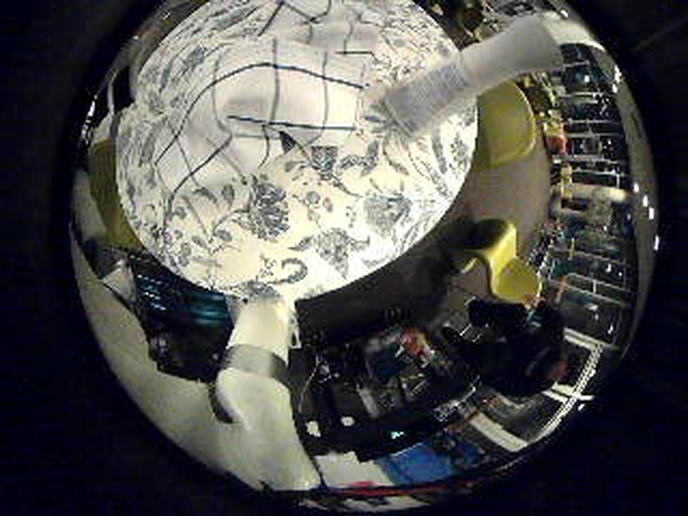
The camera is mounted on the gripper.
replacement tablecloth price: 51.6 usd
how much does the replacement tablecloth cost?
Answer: 51.6 usd
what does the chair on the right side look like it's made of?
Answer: probably molded plastic
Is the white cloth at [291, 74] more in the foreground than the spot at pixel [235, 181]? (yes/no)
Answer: Yes
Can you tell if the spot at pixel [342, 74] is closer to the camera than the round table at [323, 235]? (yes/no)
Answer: Yes
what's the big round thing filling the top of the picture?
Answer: it's a table covered with a patterned cloth.
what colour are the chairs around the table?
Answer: yellow, slightly greenish
